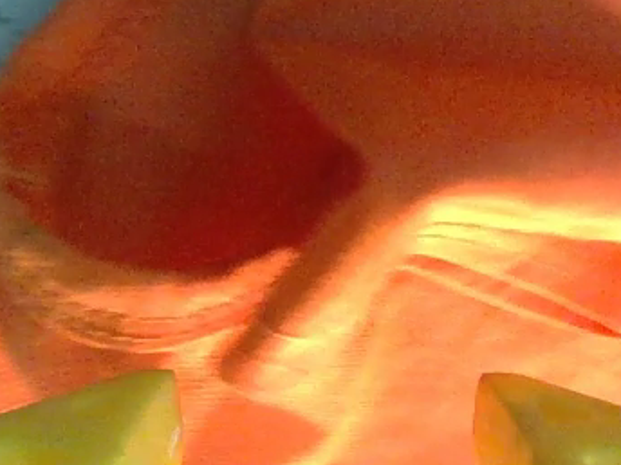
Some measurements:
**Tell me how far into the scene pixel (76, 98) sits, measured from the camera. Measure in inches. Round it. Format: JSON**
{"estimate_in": 4}

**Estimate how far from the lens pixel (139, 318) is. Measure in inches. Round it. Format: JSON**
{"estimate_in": 4}

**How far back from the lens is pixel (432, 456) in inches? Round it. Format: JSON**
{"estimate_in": 8}

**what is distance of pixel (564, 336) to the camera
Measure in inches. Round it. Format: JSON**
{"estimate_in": 8}

